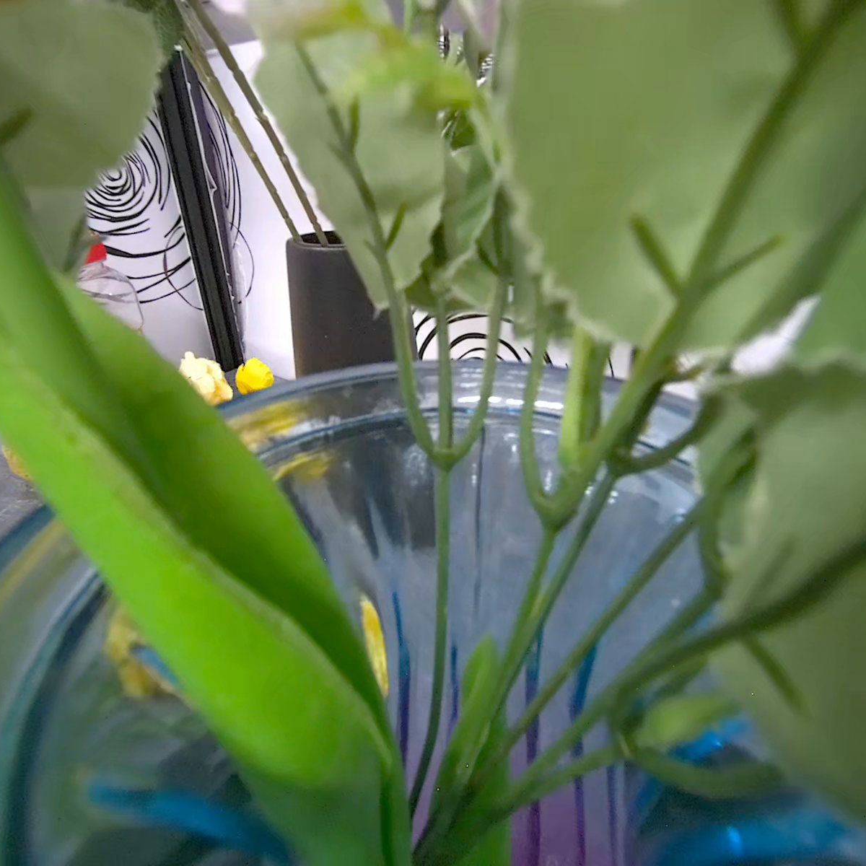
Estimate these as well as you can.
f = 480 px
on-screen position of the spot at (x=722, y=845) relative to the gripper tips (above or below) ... below
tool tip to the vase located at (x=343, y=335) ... 9.6 inches
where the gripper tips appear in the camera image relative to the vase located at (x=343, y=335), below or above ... below
